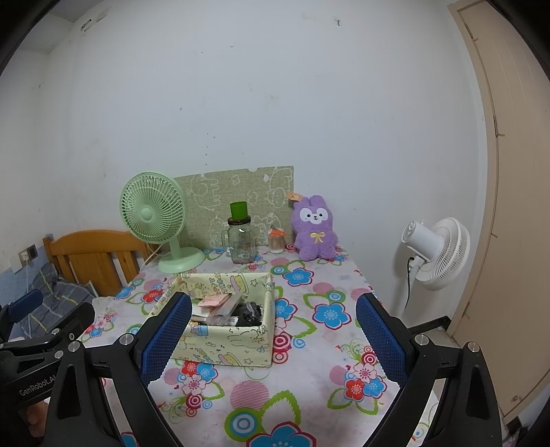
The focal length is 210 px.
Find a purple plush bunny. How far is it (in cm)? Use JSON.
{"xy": [312, 218], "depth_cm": 66.2}
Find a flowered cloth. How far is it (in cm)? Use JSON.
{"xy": [325, 390], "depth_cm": 24.6}
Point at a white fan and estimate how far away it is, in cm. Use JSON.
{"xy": [442, 247], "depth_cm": 58.5}
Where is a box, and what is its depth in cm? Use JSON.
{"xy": [218, 345], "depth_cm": 27.9}
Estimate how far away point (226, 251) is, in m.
0.763
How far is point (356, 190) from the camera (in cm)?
73.2
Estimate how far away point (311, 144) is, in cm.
67.7
